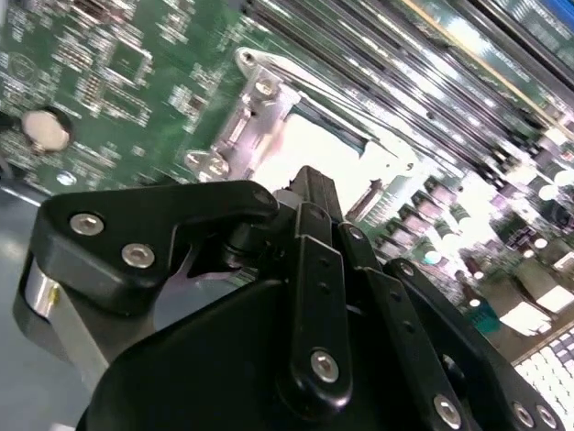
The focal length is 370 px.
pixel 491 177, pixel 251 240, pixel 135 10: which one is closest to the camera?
pixel 251 240

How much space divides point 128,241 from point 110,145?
0.13m

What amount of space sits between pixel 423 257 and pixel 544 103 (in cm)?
9.8

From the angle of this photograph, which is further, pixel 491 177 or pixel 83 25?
pixel 491 177

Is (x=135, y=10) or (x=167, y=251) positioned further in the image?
(x=135, y=10)

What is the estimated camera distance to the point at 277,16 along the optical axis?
5.82 inches

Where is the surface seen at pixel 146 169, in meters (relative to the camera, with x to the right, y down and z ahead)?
(-0.073, -0.024, 0.187)

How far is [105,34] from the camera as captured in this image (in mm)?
154

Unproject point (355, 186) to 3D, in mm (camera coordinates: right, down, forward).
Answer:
(34, -15, 184)

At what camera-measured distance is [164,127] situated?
0.18m

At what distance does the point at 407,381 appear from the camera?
0.224ft

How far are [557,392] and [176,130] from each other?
232 mm

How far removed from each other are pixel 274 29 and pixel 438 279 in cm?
16.8

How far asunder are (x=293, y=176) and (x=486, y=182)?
9.3 centimetres

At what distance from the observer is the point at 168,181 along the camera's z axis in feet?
0.62

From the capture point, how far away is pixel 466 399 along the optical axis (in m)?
0.09

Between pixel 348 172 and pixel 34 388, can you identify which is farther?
pixel 34 388

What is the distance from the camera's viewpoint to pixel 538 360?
19.8cm

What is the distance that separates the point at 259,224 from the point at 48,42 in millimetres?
134

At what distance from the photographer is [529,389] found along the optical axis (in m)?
0.09

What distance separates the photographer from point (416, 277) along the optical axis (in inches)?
4.60

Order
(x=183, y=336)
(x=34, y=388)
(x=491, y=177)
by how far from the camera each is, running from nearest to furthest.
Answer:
(x=183, y=336), (x=491, y=177), (x=34, y=388)

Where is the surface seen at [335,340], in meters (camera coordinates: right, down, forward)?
(0.009, 0.024, 0.069)
